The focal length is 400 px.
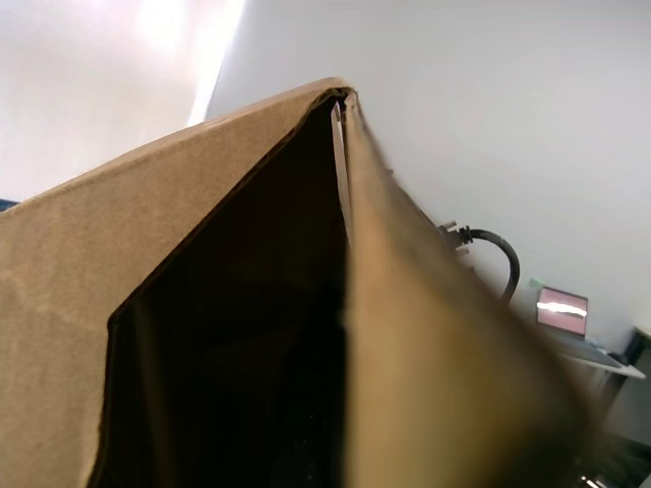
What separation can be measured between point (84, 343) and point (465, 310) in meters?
0.064

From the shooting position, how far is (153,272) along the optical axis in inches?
2.66

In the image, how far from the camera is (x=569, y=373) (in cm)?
6.3

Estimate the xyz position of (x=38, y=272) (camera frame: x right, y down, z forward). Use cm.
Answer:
(-5.1, 0.5, 7.0)

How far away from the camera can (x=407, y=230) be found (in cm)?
7.1

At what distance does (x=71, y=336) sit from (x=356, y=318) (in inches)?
1.97

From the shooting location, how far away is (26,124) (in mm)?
1029

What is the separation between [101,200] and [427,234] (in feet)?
0.191

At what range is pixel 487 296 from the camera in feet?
0.219

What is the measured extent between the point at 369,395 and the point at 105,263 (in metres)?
0.050

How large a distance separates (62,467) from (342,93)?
0.081 meters

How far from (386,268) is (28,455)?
0.068 m

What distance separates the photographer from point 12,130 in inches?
39.54

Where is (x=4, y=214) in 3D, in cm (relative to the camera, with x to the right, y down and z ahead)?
(-6.1, -0.5, 7.4)

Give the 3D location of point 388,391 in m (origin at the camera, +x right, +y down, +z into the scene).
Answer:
(0.010, 0.024, 0.063)

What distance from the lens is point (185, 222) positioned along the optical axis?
6.6 centimetres

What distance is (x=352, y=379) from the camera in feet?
0.237

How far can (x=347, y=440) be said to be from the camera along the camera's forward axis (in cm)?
8.3
